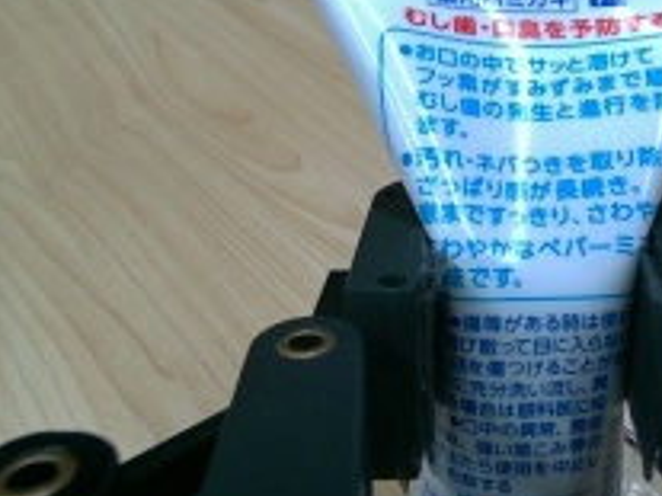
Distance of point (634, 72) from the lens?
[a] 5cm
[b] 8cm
[b] 8cm
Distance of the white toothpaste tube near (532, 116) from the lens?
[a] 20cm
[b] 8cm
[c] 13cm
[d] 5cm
[b] 8cm
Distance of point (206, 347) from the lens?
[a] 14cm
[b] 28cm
[b] 28cm
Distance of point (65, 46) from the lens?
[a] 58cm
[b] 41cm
[b] 41cm
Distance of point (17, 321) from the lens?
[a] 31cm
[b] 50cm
[a] 31cm
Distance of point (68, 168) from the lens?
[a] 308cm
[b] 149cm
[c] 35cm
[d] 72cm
[c] 35cm
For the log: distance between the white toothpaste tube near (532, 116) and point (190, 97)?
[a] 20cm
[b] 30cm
[b] 30cm
